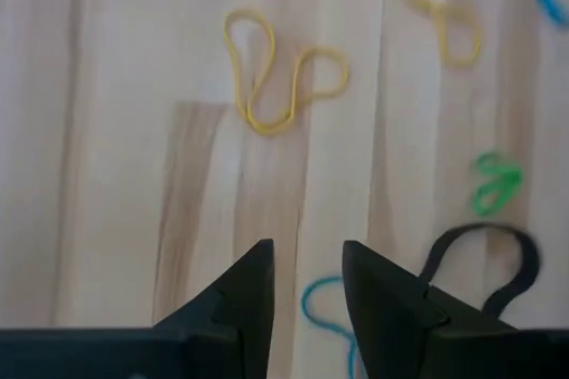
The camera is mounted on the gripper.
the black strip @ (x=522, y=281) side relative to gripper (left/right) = right
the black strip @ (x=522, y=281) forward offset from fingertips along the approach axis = 11.7 cm
